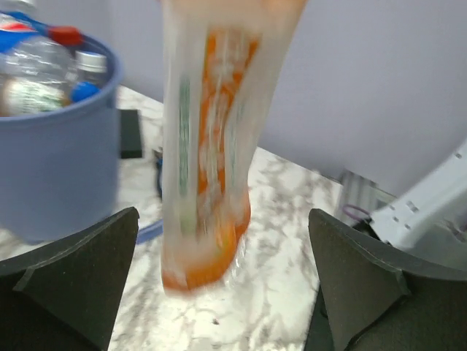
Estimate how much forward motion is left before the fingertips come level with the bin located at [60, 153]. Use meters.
Roughly 0.156 meters.
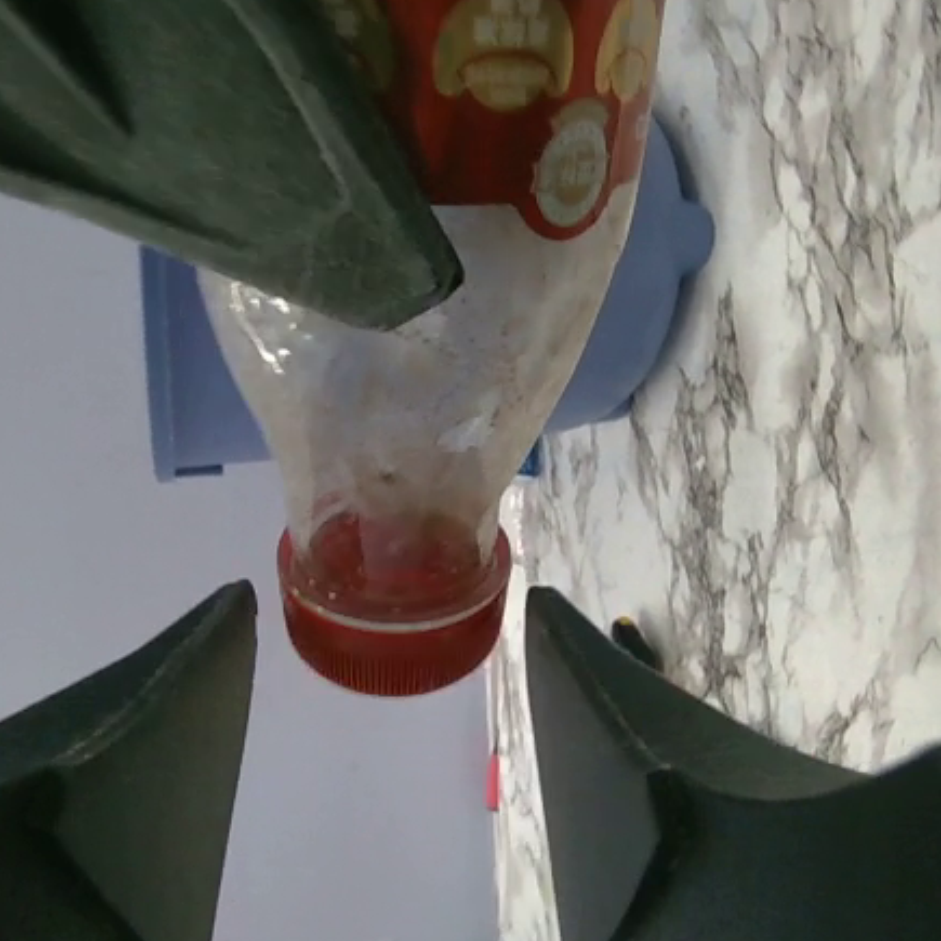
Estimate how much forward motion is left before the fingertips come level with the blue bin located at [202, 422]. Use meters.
Roughly 0.190 meters.
